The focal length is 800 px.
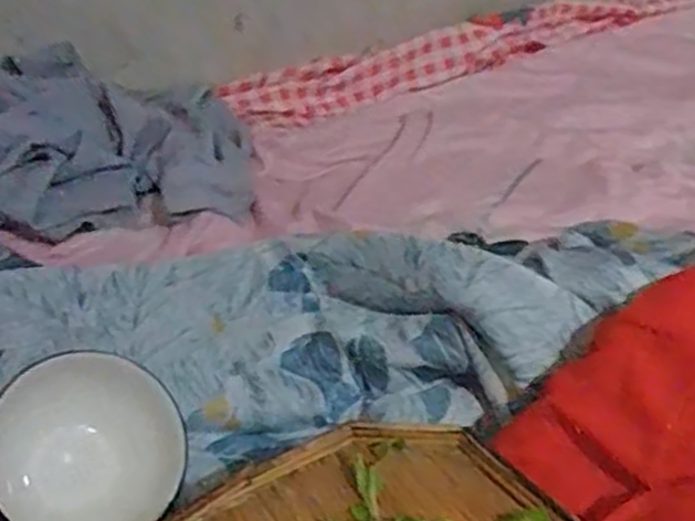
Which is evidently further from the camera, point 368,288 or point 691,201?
point 691,201

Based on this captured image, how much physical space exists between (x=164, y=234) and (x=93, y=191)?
106 millimetres

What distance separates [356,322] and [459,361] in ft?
0.34

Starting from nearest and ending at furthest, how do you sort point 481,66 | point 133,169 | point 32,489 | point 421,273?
1. point 32,489
2. point 421,273
3. point 133,169
4. point 481,66

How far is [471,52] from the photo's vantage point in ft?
3.77

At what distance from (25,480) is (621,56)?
102.2 centimetres

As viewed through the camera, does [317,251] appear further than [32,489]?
Yes

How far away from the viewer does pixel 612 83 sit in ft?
3.92

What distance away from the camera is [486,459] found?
1.640 feet

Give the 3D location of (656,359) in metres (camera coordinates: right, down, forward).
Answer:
(0.207, 0.067, 0.553)

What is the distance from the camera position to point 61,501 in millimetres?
605

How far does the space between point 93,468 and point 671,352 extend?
42.6 centimetres

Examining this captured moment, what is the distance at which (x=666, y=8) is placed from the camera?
1.27 meters

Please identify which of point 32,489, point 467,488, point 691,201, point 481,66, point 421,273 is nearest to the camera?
point 467,488

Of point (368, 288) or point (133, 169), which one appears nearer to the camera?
point (368, 288)

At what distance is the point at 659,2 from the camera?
127.1cm

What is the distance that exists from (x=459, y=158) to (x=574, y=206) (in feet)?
0.48

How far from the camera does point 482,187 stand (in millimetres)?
955

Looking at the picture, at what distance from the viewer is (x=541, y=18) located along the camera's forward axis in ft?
3.93

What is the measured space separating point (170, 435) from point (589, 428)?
0.30 m

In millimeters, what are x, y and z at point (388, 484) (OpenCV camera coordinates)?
(26, 141, 506)

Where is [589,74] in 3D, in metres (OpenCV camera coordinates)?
(0.351, -0.271, 1.200)

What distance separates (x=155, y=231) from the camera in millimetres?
858
